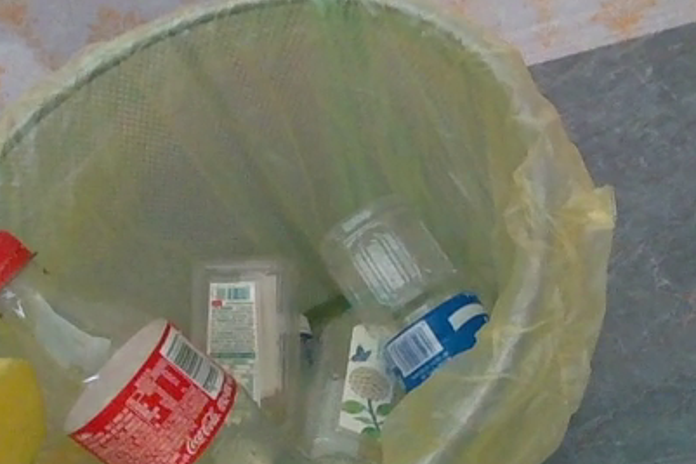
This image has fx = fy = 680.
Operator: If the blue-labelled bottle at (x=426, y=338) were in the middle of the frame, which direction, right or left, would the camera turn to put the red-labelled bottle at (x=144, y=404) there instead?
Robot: Left.
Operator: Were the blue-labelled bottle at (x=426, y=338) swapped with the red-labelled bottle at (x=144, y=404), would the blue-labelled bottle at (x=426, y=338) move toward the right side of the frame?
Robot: No.
